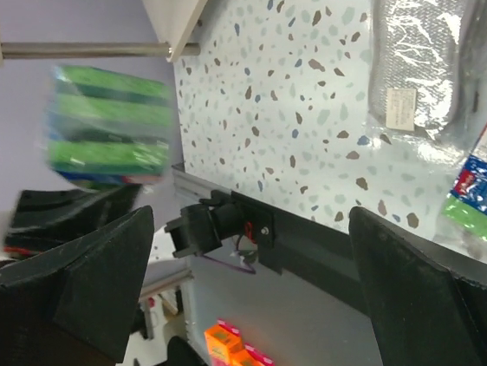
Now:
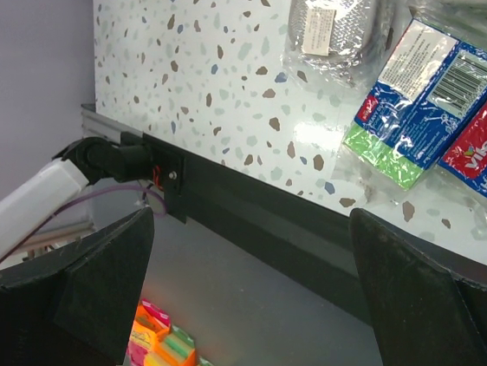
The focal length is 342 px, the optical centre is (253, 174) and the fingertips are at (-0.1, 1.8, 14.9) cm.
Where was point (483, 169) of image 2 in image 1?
out of view
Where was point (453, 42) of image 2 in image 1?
out of view
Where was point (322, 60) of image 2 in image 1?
[408, 134]
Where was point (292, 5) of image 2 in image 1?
[370, 80]
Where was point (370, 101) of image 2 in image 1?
[466, 175]
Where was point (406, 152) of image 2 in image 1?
out of view
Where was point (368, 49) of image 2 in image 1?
[456, 121]
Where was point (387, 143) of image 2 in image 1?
out of view
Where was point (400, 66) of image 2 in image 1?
out of view
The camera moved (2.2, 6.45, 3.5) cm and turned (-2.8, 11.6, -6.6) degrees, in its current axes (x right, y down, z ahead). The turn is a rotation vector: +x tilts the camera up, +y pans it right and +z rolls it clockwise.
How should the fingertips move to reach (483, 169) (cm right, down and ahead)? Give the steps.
In image 1: out of view, so can't triangulate
Depth ≈ 23.6 cm
Right of the camera = (x - centre x) * depth / focal length = (483 - 253) * 23.6 / 342 = 15.9 cm
Down from the camera = (y - centre y) * depth / focal length = (169 - 174) * 23.6 / 342 = -0.3 cm
Offset = (right, down, depth) - fingertips = (15.9, -0.3, 23.6) - (-0.1, 1.8, 14.9) = (16.0, -2.1, 8.7) cm
Would the fingertips close on that exact spot? no
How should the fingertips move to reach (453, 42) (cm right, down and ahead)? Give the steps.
In image 1: out of view, so can't triangulate
Depth ≈ 23.6 cm
Right of the camera ≈ 14.0 cm
Down from the camera ≈ -9.2 cm
Offset = (right, down, depth) - fingertips = (14.0, -9.2, 23.6) - (-0.1, 1.8, 14.9) = (14.1, -11.0, 8.7) cm
Would the fingertips close on that exact spot? no
